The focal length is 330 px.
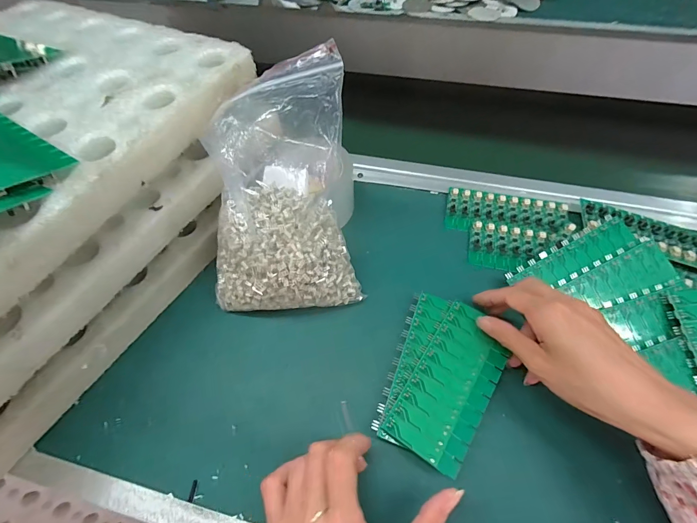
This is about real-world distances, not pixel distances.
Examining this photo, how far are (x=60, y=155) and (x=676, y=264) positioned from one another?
1.894 ft

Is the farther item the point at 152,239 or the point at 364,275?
the point at 364,275

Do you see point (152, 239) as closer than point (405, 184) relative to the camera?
Yes

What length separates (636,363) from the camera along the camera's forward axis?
0.717 ft

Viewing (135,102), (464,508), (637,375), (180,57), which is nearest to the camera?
(637,375)

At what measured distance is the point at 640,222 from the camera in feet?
1.206

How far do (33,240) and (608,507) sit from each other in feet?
1.484

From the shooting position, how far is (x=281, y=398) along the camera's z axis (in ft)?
0.970

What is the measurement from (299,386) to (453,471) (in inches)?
5.56

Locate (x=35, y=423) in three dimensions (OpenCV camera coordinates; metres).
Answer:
(-0.257, 0.134, 0.272)

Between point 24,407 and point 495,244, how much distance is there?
453 millimetres

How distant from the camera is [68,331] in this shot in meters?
0.266

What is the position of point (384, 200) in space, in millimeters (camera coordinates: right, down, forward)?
(45, -77, 419)

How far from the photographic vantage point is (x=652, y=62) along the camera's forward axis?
1.486 feet

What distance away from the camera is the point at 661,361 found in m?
0.292

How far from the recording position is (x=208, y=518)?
0.818 feet

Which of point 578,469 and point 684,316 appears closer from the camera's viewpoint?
point 578,469

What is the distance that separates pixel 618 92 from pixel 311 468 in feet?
2.101

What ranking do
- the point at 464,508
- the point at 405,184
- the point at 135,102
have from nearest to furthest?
the point at 464,508
the point at 135,102
the point at 405,184

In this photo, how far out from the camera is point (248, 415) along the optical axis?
0.958 ft

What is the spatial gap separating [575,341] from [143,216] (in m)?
0.357

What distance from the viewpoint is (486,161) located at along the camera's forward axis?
535 mm

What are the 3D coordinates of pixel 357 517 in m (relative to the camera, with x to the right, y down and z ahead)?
(0.005, 0.156, 0.202)
